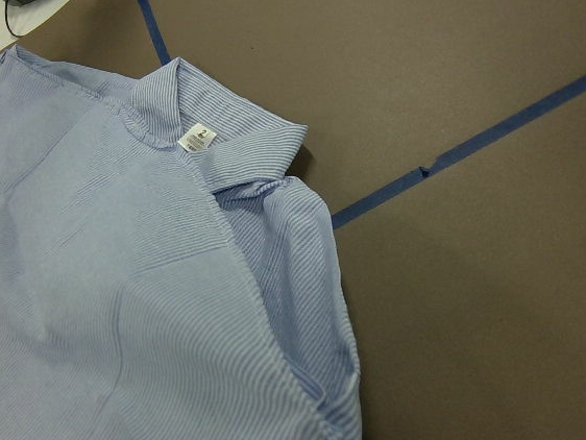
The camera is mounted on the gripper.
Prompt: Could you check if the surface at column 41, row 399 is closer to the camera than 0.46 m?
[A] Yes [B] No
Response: A

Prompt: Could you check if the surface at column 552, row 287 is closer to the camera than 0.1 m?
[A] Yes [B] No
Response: B

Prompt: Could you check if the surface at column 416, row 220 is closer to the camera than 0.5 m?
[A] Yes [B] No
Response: A

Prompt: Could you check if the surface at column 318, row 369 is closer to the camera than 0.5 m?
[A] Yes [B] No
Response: A

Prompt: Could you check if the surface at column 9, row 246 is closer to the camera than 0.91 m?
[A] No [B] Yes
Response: B

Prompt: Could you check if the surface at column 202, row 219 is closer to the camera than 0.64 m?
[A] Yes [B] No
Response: A

